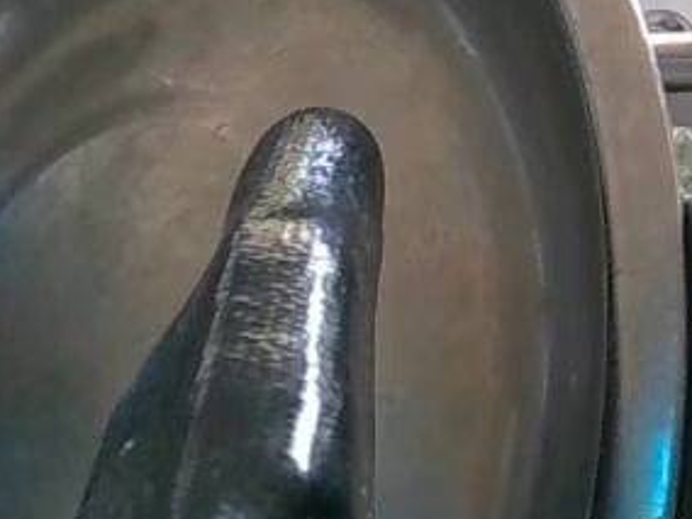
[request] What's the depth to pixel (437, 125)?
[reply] About 13.3 cm.
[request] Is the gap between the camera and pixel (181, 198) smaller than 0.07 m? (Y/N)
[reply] N.
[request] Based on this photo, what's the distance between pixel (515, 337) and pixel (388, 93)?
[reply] Close to 4.6 cm.
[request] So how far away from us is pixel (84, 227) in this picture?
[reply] It's 18.4 cm away.
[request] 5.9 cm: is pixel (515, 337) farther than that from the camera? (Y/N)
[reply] Y.
